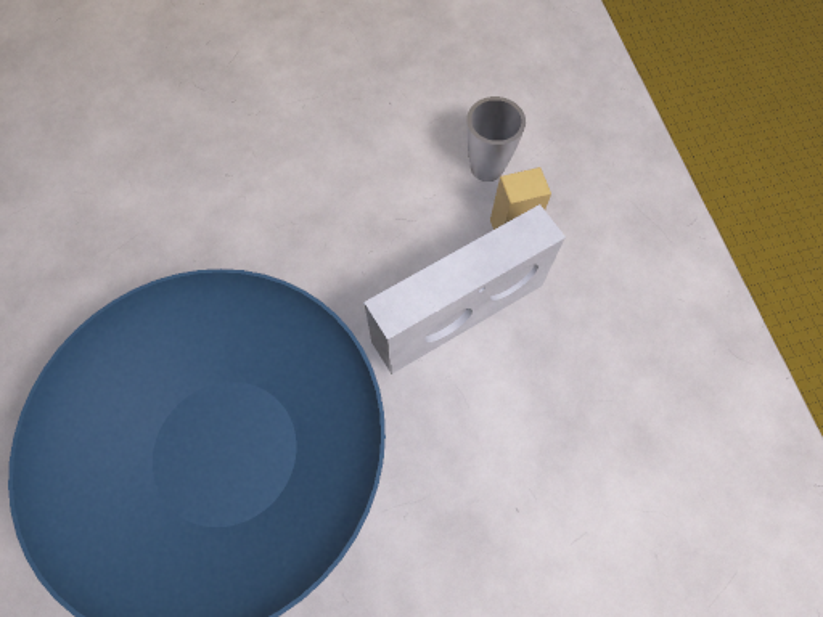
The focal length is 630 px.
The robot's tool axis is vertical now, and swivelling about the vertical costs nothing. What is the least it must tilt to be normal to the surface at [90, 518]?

roughly 38°

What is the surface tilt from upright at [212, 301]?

roughly 43°

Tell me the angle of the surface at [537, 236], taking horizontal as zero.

roughly 0°

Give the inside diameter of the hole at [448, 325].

roughly 4.1 cm

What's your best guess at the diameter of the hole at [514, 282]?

roughly 4.2 cm

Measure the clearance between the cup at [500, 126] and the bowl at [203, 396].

roughly 17.8 cm

